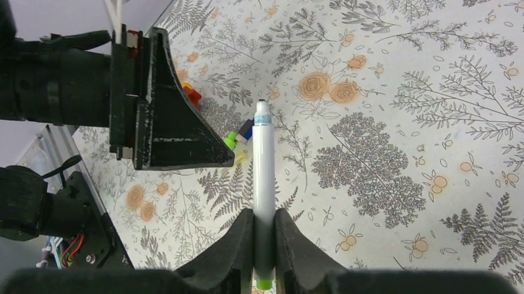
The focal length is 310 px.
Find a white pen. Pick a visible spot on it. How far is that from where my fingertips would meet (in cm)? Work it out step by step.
Where the fingertips would meet: pixel (264, 215), depth ≈ 14.9 cm
White pen: pixel (264, 189), depth ≈ 13.1 cm
Forward = object depth - fingertip depth = 13.1 - 14.9 = -1.8 cm
Right of the fingertips ≈ 0.0 cm
Down from the fingertips ≈ -1.3 cm
Total distance = √(forward² + right² + down²) = √((-1.8)² + 0.0² + (-1.3)²) = 2.2 cm
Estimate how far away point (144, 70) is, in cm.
22.8
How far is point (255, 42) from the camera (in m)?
0.446
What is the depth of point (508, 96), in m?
0.273
